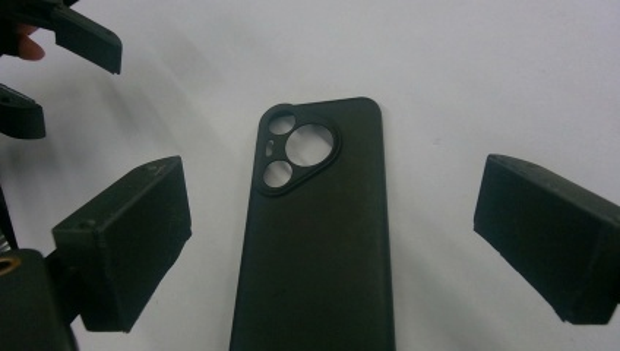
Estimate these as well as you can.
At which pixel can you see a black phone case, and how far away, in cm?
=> [315, 242], 16.0 cm
